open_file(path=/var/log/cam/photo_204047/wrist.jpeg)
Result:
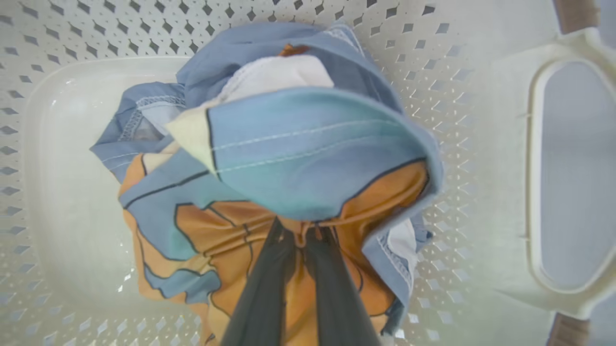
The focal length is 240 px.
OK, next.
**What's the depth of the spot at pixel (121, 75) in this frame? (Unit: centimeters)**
14.7

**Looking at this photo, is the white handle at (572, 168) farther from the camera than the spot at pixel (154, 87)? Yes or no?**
Yes.

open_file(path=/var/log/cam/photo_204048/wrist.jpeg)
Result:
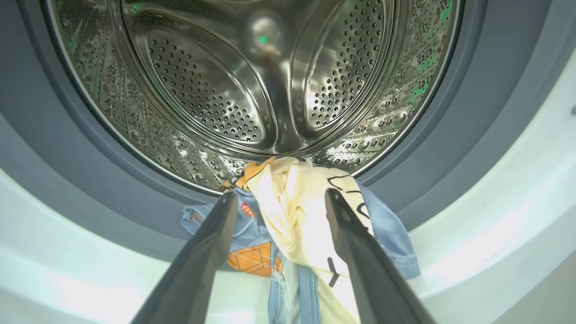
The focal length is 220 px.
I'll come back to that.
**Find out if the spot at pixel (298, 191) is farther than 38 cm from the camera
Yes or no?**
No.

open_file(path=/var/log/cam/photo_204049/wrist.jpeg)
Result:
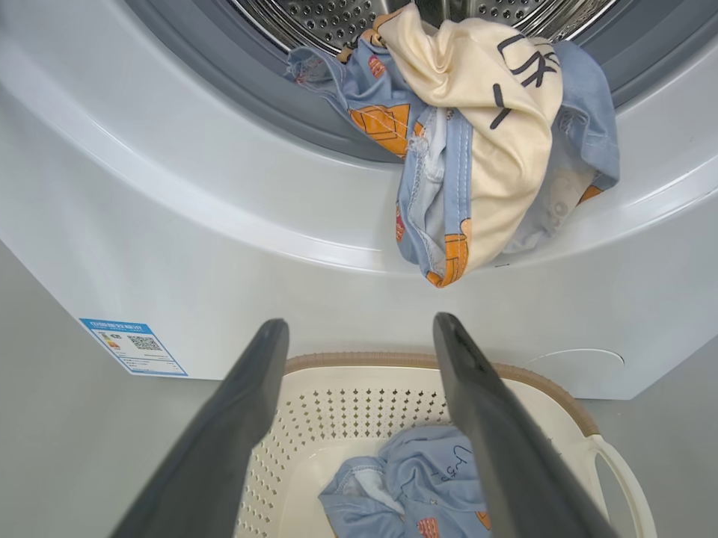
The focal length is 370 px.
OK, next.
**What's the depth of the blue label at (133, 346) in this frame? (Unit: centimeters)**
36.4

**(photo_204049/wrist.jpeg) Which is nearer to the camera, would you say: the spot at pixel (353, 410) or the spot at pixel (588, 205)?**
spot at pixel (588, 205)

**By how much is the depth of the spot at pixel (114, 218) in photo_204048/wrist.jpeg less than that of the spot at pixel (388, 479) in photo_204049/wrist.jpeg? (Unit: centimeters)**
19.0

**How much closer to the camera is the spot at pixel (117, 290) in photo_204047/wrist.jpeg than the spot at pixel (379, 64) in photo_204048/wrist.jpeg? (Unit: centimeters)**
23.5

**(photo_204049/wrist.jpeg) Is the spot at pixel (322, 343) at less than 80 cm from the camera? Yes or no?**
Yes.

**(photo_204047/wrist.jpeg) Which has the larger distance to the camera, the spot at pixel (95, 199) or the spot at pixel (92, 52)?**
spot at pixel (95, 199)

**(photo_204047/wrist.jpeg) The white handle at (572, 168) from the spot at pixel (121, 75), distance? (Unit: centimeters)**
50.4

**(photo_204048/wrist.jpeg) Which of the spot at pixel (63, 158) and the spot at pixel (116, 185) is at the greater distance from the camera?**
spot at pixel (116, 185)

